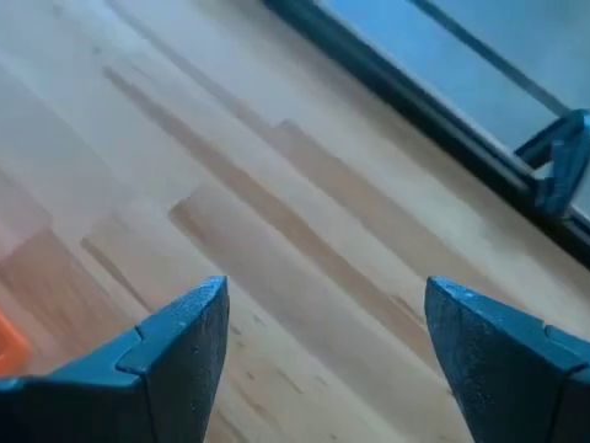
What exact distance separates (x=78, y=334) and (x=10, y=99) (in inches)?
6.52

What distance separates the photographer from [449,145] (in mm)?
314

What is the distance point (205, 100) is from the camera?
293 millimetres

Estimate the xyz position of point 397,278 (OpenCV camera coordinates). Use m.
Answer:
(0.070, 0.039, 0.271)

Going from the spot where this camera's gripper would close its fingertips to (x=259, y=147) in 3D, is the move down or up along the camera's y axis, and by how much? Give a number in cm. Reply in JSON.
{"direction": "up", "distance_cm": 7.2}

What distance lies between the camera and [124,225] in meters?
0.25

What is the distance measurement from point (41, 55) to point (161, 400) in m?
0.30

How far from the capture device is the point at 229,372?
230 mm

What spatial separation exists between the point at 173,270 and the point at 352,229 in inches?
4.76

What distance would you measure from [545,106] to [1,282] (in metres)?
1.58

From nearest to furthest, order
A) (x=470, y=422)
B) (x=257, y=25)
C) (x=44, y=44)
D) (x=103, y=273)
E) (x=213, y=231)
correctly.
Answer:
(x=470, y=422) → (x=103, y=273) → (x=213, y=231) → (x=44, y=44) → (x=257, y=25)

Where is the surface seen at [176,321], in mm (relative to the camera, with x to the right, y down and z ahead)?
(-23, 19, 77)

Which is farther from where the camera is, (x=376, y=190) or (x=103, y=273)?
(x=376, y=190)

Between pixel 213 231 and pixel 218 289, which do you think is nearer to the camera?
pixel 218 289

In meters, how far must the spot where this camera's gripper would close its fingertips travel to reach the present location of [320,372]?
0.15

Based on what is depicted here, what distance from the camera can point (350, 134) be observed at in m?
0.31

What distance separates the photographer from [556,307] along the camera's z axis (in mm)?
287

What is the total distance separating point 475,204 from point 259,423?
0.22m

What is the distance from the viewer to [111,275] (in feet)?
0.78

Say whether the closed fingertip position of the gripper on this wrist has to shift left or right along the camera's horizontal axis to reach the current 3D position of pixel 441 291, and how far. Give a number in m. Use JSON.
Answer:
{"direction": "right", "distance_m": 0.025}

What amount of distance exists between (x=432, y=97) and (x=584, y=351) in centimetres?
28.4

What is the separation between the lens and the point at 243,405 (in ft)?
0.74

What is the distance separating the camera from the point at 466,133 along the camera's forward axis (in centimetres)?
31.0

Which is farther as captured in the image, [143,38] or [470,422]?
[143,38]

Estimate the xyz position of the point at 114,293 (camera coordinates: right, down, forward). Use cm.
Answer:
(-10.5, 4.2, 23.3)

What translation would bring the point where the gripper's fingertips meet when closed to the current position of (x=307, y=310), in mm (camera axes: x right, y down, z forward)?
(-2, 37, 142)

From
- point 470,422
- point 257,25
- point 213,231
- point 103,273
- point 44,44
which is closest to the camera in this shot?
point 470,422
